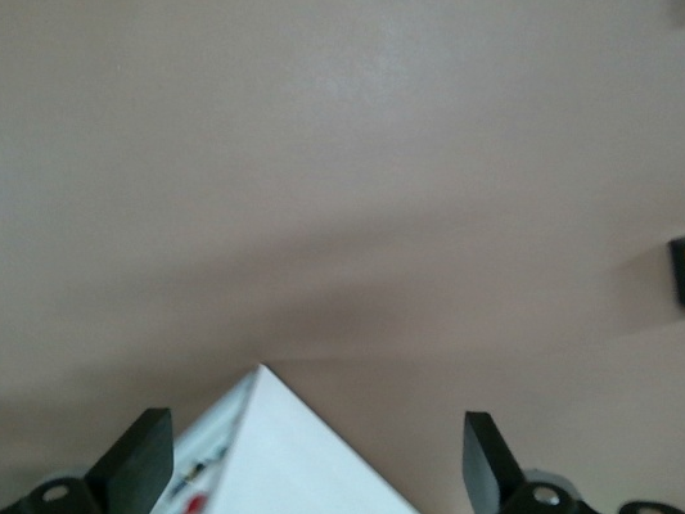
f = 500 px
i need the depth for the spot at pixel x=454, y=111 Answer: 489 millimeters
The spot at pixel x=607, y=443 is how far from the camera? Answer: 570 millimeters
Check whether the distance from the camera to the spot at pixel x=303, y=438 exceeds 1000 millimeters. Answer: No
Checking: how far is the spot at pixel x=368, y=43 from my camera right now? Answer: 475 millimeters
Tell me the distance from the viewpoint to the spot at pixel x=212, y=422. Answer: 514 millimeters
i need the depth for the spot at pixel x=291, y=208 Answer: 511 millimeters
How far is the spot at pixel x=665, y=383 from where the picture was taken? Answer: 553 millimeters
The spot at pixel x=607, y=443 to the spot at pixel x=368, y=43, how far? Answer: 518 millimeters
